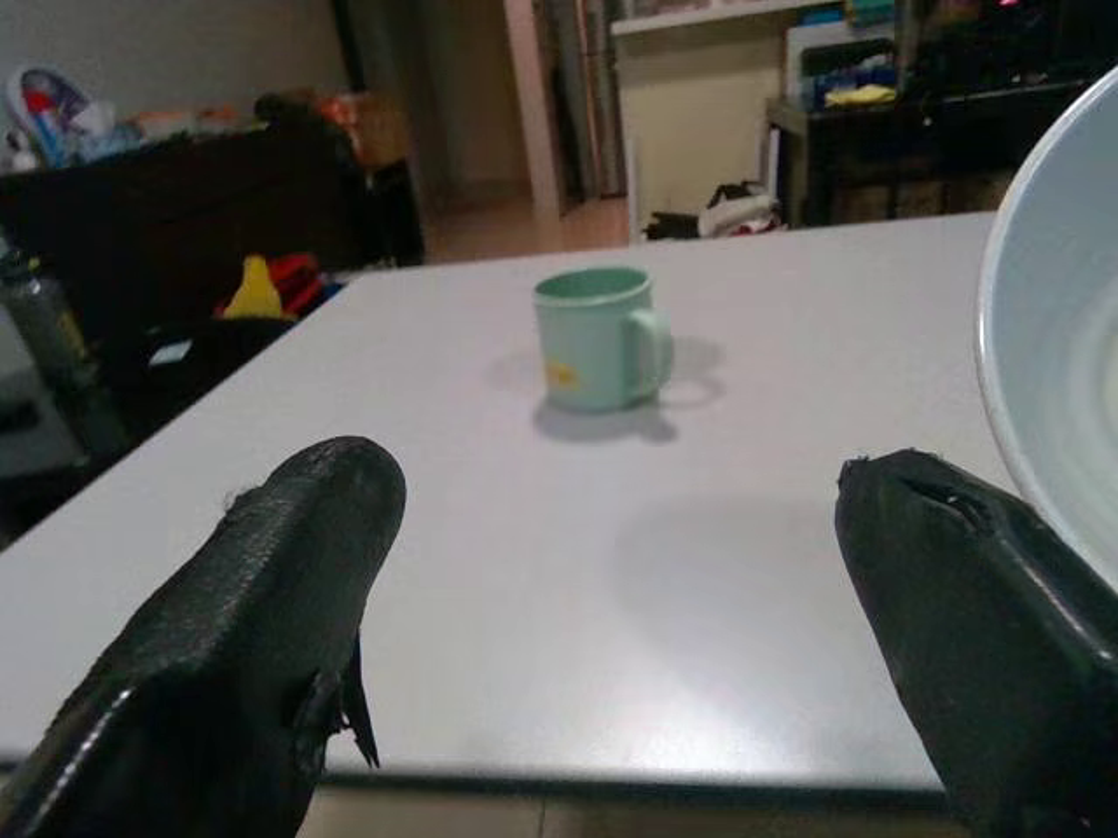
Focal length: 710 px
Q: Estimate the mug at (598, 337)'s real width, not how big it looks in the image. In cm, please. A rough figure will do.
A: It measures about 8 cm.
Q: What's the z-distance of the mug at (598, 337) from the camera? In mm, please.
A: Maybe 423 mm.
